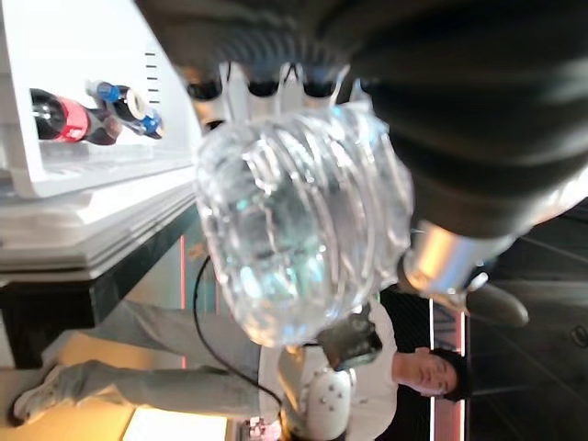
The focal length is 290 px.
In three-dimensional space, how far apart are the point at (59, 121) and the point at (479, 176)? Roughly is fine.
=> 16 in
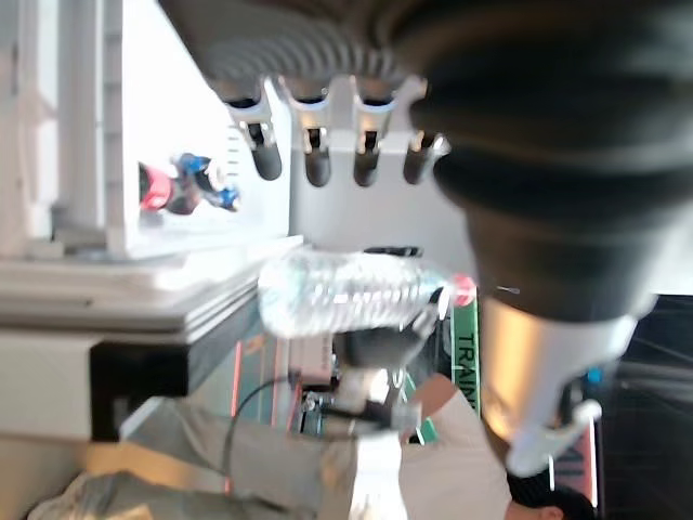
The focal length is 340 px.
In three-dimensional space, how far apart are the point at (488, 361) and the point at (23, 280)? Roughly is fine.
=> 8 in
